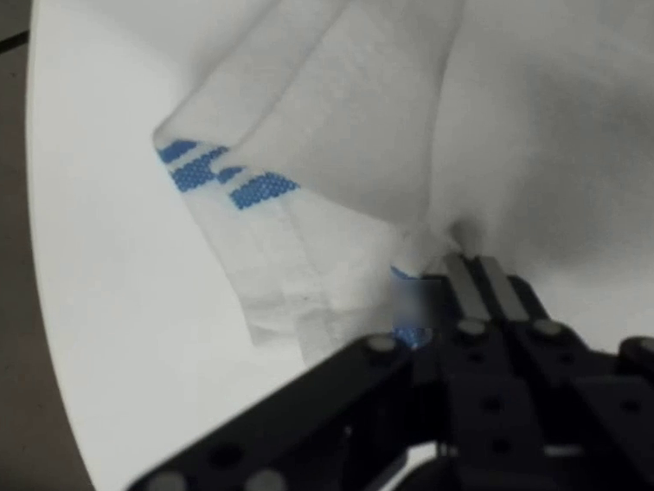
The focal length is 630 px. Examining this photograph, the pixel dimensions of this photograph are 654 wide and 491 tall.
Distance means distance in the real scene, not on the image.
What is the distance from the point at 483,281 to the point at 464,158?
41 millimetres

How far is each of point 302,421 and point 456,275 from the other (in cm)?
7.1

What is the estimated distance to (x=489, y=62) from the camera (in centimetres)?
16.4

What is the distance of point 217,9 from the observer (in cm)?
18.6

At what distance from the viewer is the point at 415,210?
0.612ft

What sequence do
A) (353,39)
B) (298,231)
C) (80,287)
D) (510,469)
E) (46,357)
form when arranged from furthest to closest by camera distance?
1. (46,357)
2. (80,287)
3. (298,231)
4. (353,39)
5. (510,469)

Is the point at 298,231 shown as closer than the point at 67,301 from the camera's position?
Yes

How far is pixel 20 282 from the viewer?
52.94 inches

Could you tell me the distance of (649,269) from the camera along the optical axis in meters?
0.176

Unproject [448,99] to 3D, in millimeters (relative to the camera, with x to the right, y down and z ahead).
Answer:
(33, -40, 171)

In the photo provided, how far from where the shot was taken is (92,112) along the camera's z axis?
0.697ft

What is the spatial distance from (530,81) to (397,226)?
0.184 ft

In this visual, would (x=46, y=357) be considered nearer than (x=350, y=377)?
No

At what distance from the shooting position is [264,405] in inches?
4.12

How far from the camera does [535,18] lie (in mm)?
156

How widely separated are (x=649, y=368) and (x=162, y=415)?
0.712 feet

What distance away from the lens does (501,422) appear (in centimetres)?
9.3

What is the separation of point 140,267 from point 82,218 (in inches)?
1.06

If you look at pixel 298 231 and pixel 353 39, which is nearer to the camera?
pixel 353 39

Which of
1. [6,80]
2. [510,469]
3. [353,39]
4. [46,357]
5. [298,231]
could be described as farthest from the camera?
[46,357]

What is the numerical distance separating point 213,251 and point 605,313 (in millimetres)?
129

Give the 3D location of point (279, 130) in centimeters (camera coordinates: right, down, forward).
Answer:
(-1.4, -3.4, 18.4)

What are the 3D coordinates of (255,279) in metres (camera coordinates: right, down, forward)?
(-0.025, 0.012, 0.221)
